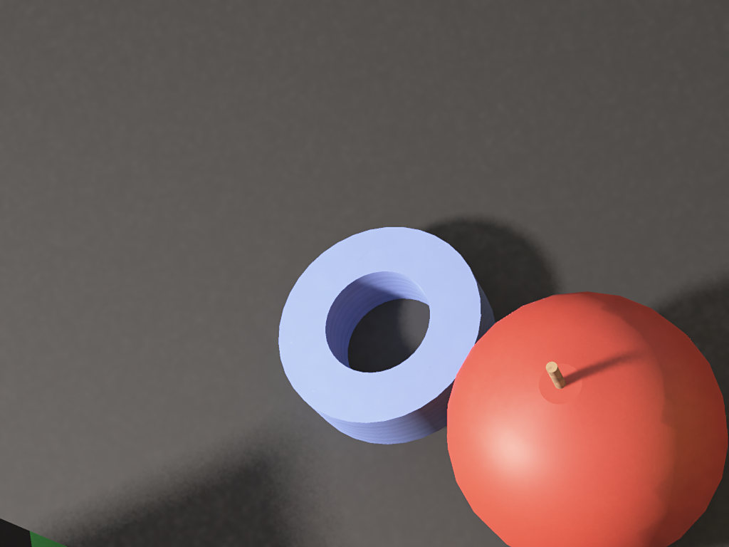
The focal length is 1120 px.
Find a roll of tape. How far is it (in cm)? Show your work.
Pixel: (348, 298)
Edges: (335, 427), (428, 233)
Apparent span = sqrt((428 - 335)**2 + (427 - 233)**2) = 215 px
Actual span ~ 6.3 cm
Distance from the camera = focal length * actual span / apparent span = 1120 * 6.3 / 215 = 32.8 cm
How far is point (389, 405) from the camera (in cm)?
31.1
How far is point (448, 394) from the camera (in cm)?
31.1
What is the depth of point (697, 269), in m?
0.319
